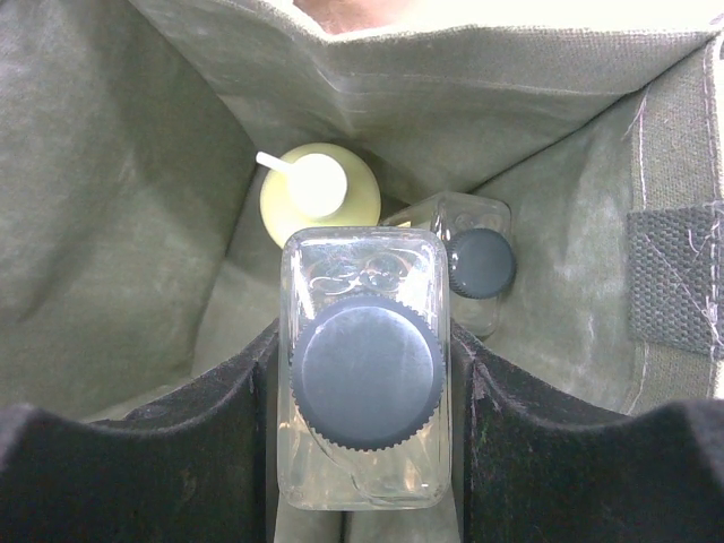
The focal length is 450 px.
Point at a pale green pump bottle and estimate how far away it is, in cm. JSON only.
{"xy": [322, 192], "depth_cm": 22.8}
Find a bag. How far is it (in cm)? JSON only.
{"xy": [114, 204], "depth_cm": 23.1}
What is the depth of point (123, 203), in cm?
23.8
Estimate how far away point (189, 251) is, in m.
0.326
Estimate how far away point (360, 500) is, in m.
0.120
